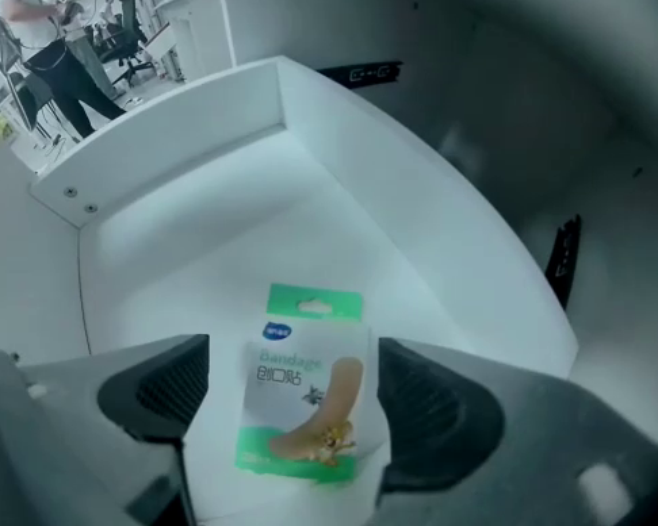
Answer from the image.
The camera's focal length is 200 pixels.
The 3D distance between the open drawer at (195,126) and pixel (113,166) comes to 8.7 cm.
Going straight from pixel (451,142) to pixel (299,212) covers 35.5 cm.
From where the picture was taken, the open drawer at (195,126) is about 13.4 cm away.
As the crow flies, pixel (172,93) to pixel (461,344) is 29.8 cm.
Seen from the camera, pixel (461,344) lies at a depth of 14.5 cm.
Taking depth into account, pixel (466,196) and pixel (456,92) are 34.1 cm apart.
